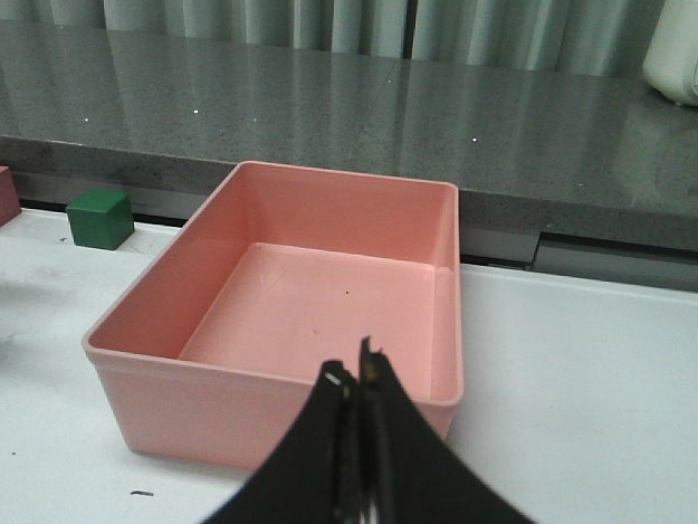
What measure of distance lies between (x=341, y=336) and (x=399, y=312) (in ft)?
0.232

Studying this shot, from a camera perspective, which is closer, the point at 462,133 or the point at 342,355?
the point at 342,355

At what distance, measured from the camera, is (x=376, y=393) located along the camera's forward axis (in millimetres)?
96

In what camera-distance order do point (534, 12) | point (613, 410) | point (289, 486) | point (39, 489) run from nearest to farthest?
1. point (289, 486)
2. point (39, 489)
3. point (613, 410)
4. point (534, 12)

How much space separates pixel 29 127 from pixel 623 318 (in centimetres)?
71.2

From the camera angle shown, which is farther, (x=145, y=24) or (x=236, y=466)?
(x=145, y=24)

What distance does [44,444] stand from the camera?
40.5cm

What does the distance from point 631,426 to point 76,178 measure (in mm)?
636

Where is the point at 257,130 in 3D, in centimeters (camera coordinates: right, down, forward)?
(-12.0, -17.2, 71.5)

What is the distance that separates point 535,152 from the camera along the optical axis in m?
0.702

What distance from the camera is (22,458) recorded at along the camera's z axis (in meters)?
0.393

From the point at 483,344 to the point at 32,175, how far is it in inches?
22.12

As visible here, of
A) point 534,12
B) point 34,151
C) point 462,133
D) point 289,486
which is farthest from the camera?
point 534,12

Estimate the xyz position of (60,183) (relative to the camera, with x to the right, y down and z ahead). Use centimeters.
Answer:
(-35.0, -9.5, 67.0)

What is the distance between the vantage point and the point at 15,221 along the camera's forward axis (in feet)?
2.179

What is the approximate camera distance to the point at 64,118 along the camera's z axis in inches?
27.69

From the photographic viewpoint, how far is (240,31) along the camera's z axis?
1187 millimetres

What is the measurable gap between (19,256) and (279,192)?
29.1 cm

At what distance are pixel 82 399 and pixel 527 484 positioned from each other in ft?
1.130

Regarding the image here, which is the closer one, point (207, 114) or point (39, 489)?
point (39, 489)

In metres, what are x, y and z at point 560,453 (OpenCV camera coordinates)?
(0.159, 0.144, 0.423)

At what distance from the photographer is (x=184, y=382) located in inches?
13.56

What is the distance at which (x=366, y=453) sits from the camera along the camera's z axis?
95mm
